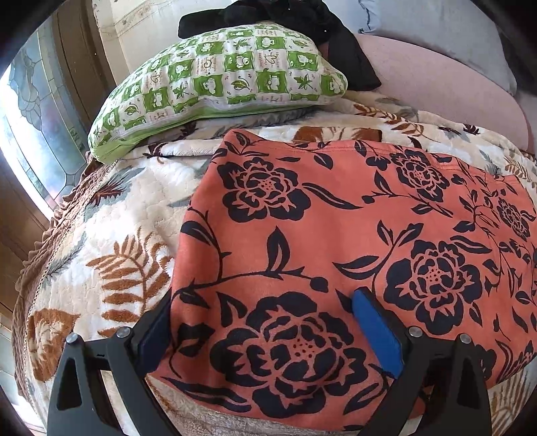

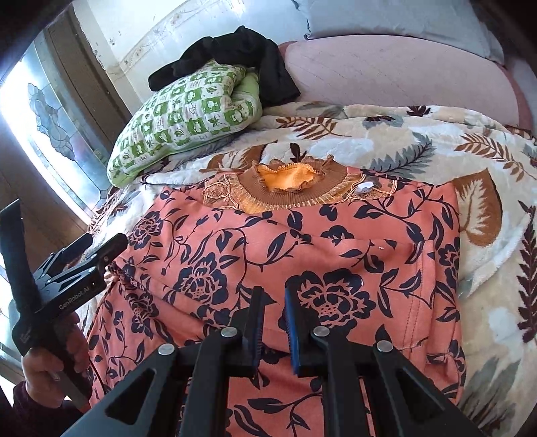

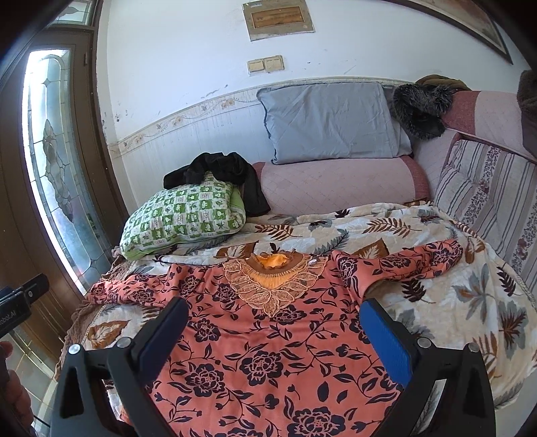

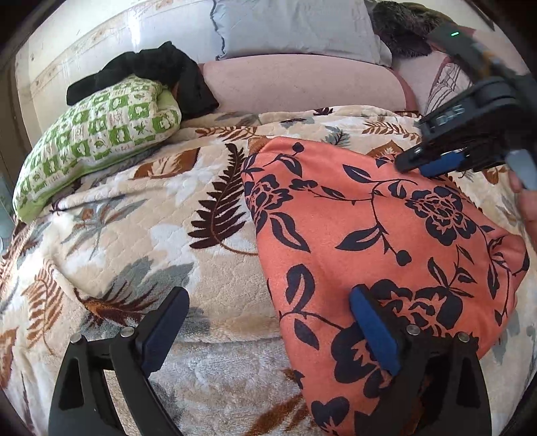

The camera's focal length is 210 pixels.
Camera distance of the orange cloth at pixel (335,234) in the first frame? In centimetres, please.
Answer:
13.2 cm
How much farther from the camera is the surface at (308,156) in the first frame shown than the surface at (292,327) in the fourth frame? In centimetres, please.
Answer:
10.3 cm
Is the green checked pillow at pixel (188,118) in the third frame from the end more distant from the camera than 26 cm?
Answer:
yep
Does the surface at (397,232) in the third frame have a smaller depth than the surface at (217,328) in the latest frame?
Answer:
nope
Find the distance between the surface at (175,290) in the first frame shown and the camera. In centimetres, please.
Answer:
9.5 cm
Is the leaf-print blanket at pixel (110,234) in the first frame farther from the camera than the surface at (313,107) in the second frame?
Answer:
nope
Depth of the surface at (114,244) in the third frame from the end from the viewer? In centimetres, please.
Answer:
15.9 cm
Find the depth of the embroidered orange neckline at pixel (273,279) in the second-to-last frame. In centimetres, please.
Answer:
50.6 cm
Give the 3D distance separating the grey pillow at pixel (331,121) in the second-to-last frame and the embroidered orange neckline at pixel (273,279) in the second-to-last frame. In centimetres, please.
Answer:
68.2 cm
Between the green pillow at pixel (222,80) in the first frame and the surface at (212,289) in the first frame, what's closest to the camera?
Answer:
the surface at (212,289) in the first frame
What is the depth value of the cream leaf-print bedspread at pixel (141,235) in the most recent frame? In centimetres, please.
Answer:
20.9 cm
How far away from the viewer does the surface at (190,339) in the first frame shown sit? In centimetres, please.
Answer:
8.4 cm
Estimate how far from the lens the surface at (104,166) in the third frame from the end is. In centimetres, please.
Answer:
75.4 cm
